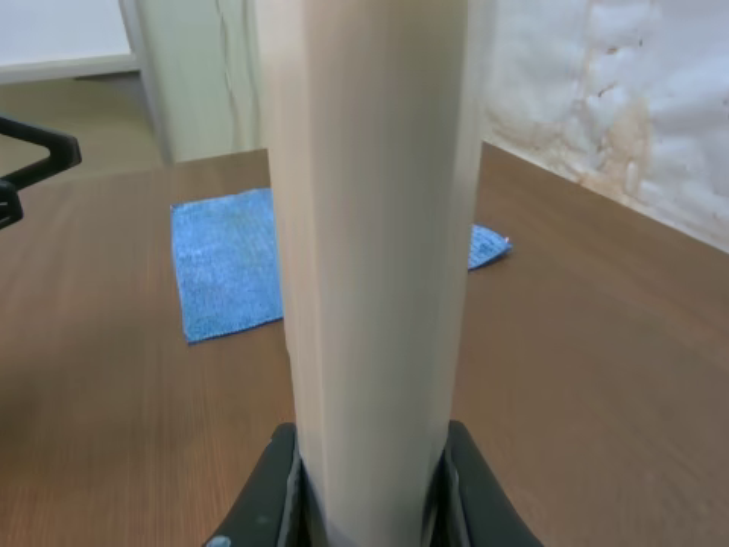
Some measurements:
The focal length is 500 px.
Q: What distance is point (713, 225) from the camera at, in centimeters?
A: The distance from the camera to point (713, 225) is 48.5 cm.
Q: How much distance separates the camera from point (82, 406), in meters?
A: The range from the camera to point (82, 406) is 0.345 m.
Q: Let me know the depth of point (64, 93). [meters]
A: The camera sees point (64, 93) at a depth of 1.216 m.
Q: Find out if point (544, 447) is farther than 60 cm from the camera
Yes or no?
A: No
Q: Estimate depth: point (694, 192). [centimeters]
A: The range from the camera to point (694, 192) is 49.4 cm.
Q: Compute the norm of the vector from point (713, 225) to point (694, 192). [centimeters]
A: Point (694, 192) lies at a distance from point (713, 225) of about 3.8 cm.
